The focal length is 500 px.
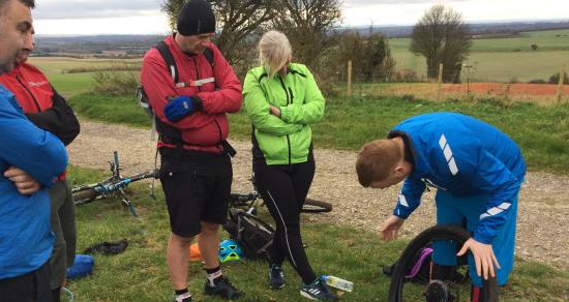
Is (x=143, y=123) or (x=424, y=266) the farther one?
(x=143, y=123)

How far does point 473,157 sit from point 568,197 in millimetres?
4907

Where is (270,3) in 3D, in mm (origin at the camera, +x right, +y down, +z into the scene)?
(-573, -6061, 20516)

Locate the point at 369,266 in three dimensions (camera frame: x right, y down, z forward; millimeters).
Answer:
(802, 1084, 4640)

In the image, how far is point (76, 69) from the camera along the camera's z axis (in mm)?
34093

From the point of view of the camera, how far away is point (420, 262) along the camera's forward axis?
4.08m

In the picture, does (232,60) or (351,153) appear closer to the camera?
(351,153)

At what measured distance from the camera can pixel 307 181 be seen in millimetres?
3929

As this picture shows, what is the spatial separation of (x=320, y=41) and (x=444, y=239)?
77.6ft

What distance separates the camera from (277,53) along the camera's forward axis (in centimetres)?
371

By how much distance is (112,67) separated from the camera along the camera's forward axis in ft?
75.0

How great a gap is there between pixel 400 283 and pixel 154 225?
335cm

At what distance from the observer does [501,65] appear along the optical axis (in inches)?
1702

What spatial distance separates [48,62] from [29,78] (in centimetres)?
4064

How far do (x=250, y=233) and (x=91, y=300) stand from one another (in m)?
1.55

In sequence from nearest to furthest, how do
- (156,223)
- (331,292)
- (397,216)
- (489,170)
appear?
(489,170) → (397,216) → (331,292) → (156,223)

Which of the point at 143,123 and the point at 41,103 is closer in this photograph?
the point at 41,103

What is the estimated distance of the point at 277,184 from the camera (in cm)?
377

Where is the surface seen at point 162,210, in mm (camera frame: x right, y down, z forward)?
(-1607, 787, 6560)

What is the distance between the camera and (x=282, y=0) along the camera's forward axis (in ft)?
71.0

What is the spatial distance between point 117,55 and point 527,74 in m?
28.5

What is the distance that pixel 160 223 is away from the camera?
6.00 m

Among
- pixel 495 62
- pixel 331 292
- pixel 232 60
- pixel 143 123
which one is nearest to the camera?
pixel 331 292
